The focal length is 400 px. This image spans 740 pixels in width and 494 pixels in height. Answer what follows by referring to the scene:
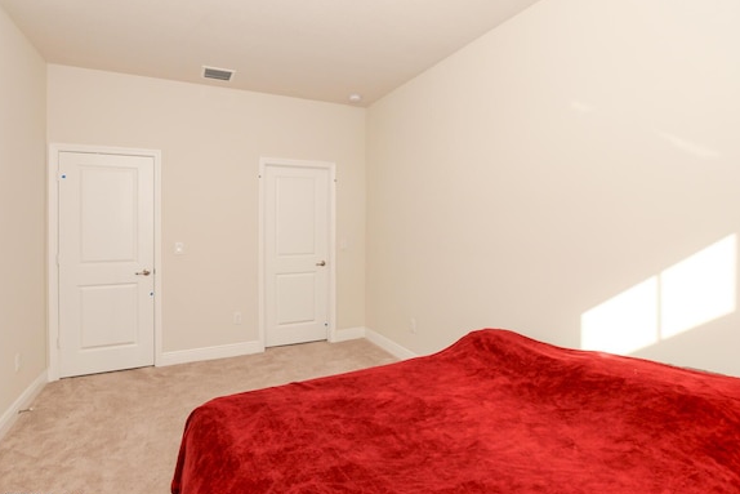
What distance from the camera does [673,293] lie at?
1.94 meters

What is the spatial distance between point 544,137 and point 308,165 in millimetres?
2711

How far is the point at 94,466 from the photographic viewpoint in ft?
7.37

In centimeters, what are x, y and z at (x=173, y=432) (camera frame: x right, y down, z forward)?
(-133, 125, 265)

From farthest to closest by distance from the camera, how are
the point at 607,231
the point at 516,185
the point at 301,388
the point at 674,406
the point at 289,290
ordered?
the point at 289,290 > the point at 516,185 > the point at 607,231 > the point at 301,388 > the point at 674,406

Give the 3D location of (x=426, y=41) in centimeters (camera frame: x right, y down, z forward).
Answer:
(43, -160, 317)

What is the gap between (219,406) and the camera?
1.66 m

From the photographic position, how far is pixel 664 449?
1.40 meters

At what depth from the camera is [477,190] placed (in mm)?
3142

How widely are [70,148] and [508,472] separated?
4194 millimetres

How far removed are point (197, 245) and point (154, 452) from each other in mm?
2135

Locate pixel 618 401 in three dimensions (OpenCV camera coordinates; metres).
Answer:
(0.99, 0.62, 1.65)

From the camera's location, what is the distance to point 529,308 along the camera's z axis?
8.84 ft

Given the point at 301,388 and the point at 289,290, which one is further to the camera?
the point at 289,290

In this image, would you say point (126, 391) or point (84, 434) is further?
point (126, 391)

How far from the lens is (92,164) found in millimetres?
3640

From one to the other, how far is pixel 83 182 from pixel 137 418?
7.28 ft

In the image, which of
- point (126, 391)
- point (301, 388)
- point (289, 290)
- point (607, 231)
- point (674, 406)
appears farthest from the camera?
point (289, 290)

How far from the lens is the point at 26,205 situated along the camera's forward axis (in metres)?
3.05

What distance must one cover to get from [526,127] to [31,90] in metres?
3.80

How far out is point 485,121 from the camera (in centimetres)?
306

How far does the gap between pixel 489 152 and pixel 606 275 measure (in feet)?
4.05

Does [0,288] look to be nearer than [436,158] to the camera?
Yes
